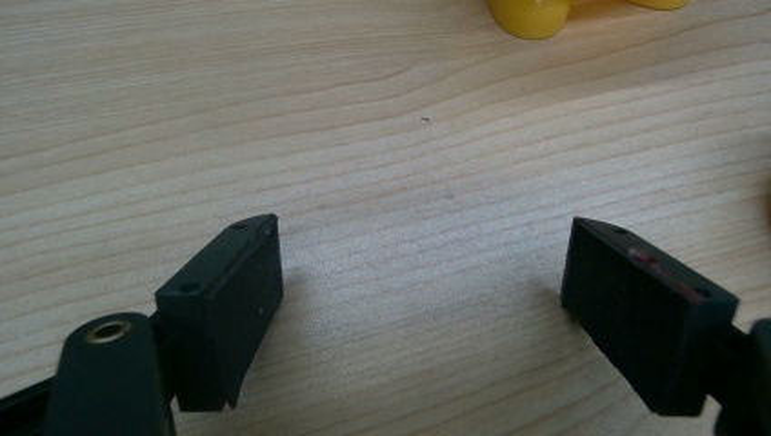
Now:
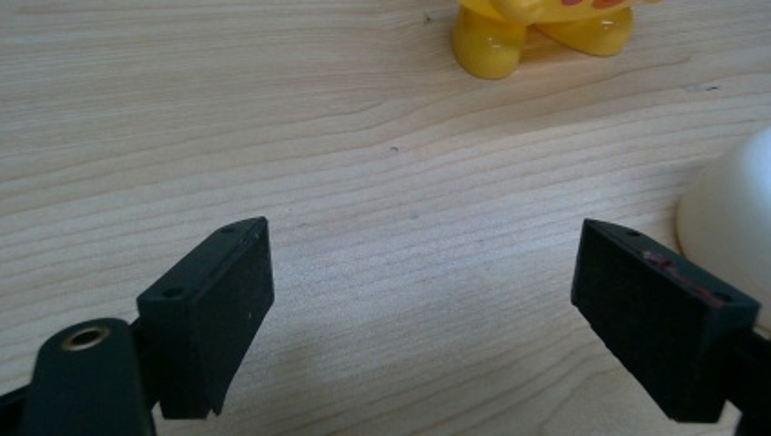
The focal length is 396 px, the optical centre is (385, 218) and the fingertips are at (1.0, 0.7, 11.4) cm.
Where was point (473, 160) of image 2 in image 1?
[518, 131]
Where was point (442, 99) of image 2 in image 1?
[479, 62]
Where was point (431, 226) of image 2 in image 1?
[471, 207]
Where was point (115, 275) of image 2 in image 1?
[111, 264]
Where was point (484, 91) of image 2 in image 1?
[528, 53]
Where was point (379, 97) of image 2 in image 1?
[406, 61]
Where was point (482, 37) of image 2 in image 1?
out of view
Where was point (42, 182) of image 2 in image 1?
[34, 162]
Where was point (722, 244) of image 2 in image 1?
out of view
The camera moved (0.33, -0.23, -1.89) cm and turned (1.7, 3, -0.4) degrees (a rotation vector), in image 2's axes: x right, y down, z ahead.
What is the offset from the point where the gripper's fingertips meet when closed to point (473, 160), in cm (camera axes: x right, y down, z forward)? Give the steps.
Match in image 1: (518, 131)
Lens distortion: small
Without the rotation = (518, 131) rotated by (-1.7, -3, 0.4) degrees = (495, 145)
Parallax in x = 495 - 473 = 22 px
Pixels from centre = 495 - 385 = 110 px
Depth = (focal length · move right - pixels from centre · move ahead) / parallax = (396 · 0.33 - 110 · (-1.89)) / 22 = (130.68 - (-207.9)) / 22 = 338.58 / 22 = 15.4 cm
Right of the camera = (x - centre x) · depth / focal length = (473 - 385) · 15.4 / 396 = 3.4 cm
Down from the camera = (y - centre y) · depth / focal length = (160 - 218) · 15.4 / 396 = -2.3 cm
Offset = (right, down, depth) - fingertips = (3.4, -2.3, 15.4) - (1.0, 0.7, 11.4) = (2.4, -3.0, 4.0) cm
Between the fingers? no
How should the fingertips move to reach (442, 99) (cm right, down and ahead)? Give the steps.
Match in image 1: (479, 62)
Lens distortion: small
Without the rotation = (479, 62) rotated by (-1.7, -3, 0.4) degrees = (457, 78)
Parallax in y = 78 - 99 = -21 px
Pixels from centre = 78 - 218 = -140 px
Depth = (focal length · move down - pixels from centre · move ahead) / parallax = (396 · (-0.23) - (-140) · (-1.89)) / (-21) = (-91.08 - 264.6) / (-21) = -355.68 / (-21) = 16.9 cm
Right of the camera = (x - centre x) · depth / focal length = (442 - 385) · 16.9 / 396 = 2.4 cm
Down from the camera = (y - centre y) · depth / focal length = (99 - 218) · 16.9 / 396 = -5.1 cm
Offset = (right, down, depth) - fingertips = (2.4, -5.1, 16.9) - (1.0, 0.7, 11.4) = (1.4, -5.8, 5.5) cm
Between the fingers? no
